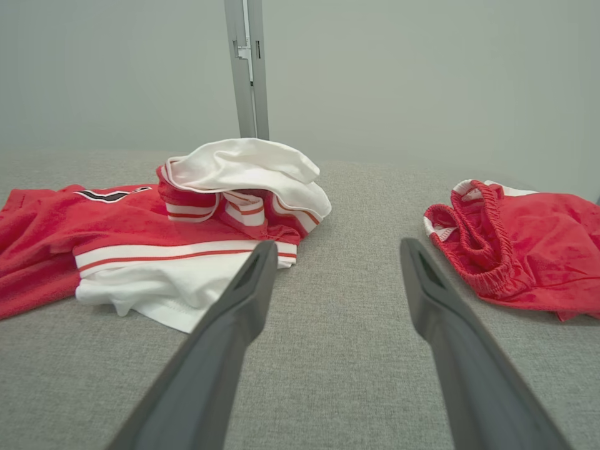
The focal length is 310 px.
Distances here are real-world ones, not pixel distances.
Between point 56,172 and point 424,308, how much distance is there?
19.73 inches

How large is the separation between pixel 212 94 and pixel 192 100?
2.12 inches

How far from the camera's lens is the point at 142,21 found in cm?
67.9

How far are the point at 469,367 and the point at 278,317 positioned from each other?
176 mm

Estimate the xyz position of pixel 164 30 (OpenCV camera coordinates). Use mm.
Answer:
(-295, -423, 685)

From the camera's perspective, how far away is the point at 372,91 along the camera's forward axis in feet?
2.314

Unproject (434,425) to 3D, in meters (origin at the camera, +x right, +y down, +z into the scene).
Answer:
(0.076, 0.115, 0.168)

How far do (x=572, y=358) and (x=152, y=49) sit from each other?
878 millimetres

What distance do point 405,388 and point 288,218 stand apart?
0.507 feet

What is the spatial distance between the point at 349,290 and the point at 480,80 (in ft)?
2.206

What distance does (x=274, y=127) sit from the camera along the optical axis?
0.787 metres

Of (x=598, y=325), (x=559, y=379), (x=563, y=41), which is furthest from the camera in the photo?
(x=563, y=41)

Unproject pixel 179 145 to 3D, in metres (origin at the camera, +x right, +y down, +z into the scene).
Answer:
(-0.309, -0.205, 0.828)

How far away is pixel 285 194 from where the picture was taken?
0.239 meters

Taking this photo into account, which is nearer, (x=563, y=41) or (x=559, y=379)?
(x=559, y=379)

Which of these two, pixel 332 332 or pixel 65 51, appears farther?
pixel 65 51

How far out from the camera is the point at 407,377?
0.621 feet

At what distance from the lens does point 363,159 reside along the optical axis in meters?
0.793

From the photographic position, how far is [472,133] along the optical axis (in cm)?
72.1

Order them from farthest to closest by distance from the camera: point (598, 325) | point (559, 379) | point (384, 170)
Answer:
point (384, 170)
point (598, 325)
point (559, 379)

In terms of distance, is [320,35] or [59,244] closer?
[59,244]

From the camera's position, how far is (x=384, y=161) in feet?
2.599

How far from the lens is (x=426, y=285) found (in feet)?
0.265
